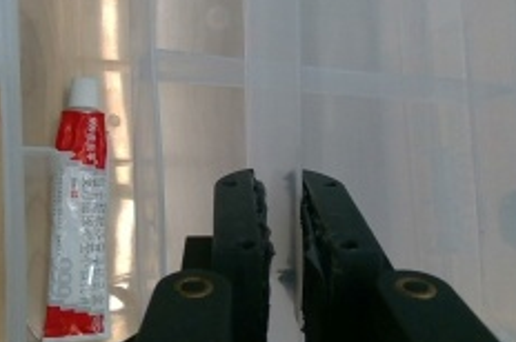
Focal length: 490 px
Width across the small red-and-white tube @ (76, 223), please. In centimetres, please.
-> 2.7 centimetres
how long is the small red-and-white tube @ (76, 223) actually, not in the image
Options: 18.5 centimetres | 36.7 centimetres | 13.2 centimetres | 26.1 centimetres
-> 13.2 centimetres
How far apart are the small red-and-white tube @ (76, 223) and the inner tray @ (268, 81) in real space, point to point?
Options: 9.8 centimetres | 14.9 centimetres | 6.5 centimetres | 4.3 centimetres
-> 14.9 centimetres
